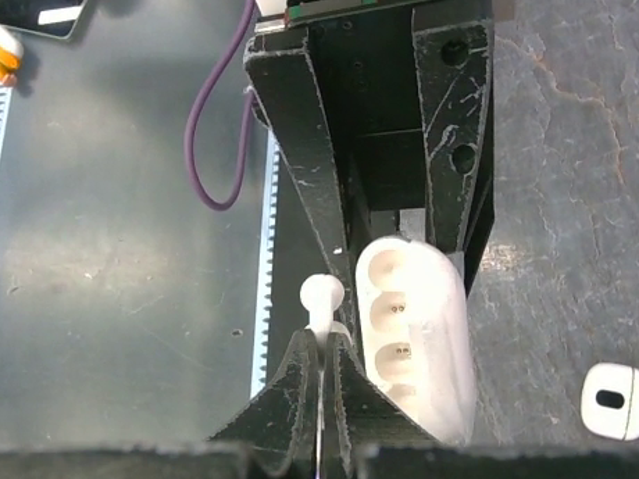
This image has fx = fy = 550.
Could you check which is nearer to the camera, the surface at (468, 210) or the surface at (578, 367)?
surface at (468, 210)

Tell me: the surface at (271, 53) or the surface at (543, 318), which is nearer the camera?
surface at (271, 53)

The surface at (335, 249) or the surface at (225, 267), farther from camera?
surface at (225, 267)

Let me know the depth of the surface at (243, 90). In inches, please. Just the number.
22.2

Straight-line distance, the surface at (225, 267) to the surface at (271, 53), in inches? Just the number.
14.8

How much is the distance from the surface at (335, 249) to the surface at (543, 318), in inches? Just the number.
12.0

